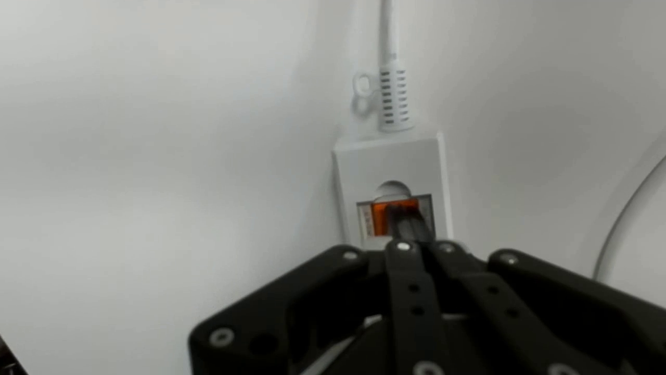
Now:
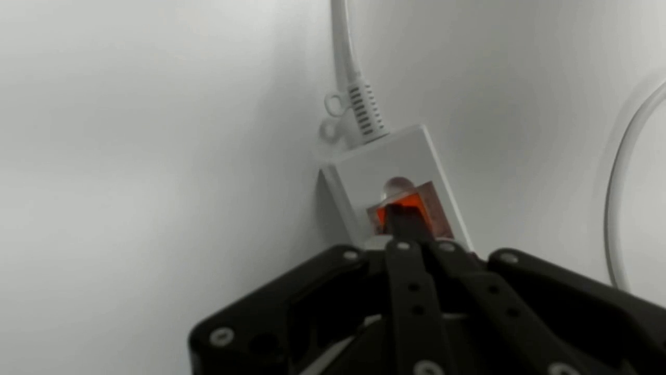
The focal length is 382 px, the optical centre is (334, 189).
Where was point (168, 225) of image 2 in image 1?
[142, 160]
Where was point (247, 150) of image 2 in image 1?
[208, 103]
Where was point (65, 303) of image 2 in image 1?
[71, 206]
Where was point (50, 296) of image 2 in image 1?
[61, 198]
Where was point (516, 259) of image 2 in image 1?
on the gripper
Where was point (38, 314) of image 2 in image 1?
[54, 210]
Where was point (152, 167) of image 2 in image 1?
[129, 107]
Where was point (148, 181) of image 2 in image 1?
[125, 119]
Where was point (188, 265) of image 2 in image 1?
[157, 196]
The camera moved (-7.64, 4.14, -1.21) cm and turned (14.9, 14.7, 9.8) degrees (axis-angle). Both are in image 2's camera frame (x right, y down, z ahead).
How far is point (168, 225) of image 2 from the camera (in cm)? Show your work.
In image 1: (142, 160)
Lens distortion: small
Corrected for the turn = (142, 160) rotated by (-14.9, -14.7, -9.8) degrees = (-4, 315)
Disparity in x = -4 - 168 = -172 px
Pixels from centre = -4 - 334 = -338 px
Depth = (focal length × move right - pixels from centre × move ahead) / disparity = (382 × (-7.64) - (-338) × (-1.21)) / (-172) = (-2918.48 - 408.98) / (-172) = -3327.46 / (-172) = 19.3 cm
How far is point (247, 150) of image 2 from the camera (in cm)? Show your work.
In image 1: (208, 103)
Lens distortion: small
Corrected for the turn = (208, 103) rotated by (-14.9, -14.7, -9.8) degrees = (84, 233)
Disparity in x = 84 - 247 = -163 px
Pixels from centre = 84 - 334 = -250 px
Depth = (focal length × move right - pixels from centre × move ahead) / disparity = (382 × (-7.64) - (-250) × (-1.21)) / (-163) = (-2918.48 - 302.5) / (-163) = -3220.98 / (-163) = 19.8 cm
